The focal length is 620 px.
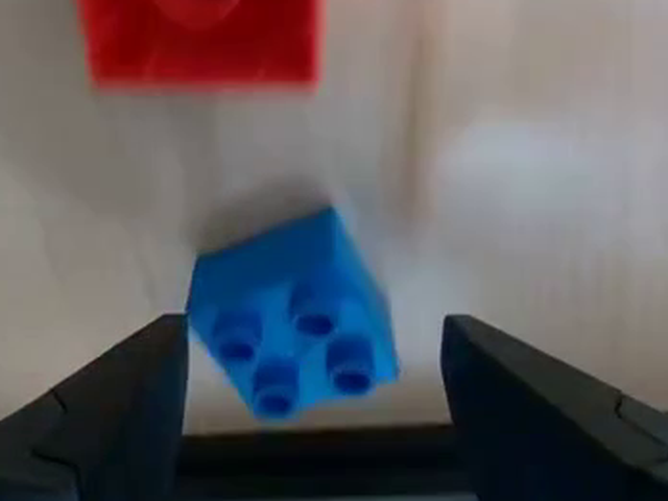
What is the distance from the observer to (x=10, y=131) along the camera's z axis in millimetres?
108

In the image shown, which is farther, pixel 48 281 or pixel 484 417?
pixel 48 281

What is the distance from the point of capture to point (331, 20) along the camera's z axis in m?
0.10

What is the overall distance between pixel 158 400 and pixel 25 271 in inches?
2.46

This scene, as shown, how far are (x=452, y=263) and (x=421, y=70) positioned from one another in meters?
0.04

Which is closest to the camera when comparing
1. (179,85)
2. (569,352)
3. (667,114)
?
(179,85)

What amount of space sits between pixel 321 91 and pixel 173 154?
29 millimetres

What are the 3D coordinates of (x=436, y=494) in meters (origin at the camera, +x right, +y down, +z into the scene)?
(0.024, 0.058, 0.155)

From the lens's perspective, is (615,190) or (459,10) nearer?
(459,10)

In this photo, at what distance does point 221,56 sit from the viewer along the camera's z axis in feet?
0.26

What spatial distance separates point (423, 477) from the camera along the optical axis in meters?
0.16

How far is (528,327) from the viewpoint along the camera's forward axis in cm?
14.0

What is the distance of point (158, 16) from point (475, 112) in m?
0.06

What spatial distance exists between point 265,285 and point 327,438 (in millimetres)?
64

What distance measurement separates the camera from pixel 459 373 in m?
0.10

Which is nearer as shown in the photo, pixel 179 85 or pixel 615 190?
pixel 179 85

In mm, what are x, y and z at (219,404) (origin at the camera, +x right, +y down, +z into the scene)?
(-28, 38, 153)

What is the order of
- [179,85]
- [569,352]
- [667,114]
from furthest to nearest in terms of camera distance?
[569,352] → [667,114] → [179,85]

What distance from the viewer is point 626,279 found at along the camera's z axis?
13.3 cm

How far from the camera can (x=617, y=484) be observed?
0.219 ft

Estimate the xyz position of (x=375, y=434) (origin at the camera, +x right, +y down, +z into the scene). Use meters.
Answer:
(0.010, 0.046, 0.159)

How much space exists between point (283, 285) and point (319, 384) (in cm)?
2.3

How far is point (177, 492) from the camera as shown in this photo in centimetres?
15.3
